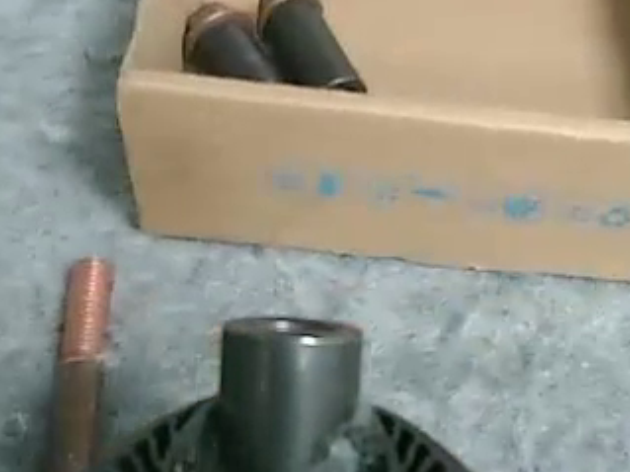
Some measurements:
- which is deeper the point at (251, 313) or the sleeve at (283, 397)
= point at (251, 313)
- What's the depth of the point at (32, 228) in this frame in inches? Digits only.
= 8.8
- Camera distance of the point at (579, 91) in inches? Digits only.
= 10.4
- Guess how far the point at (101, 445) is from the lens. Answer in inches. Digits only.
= 7.4
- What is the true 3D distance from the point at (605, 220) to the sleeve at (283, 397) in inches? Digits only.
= 4.7
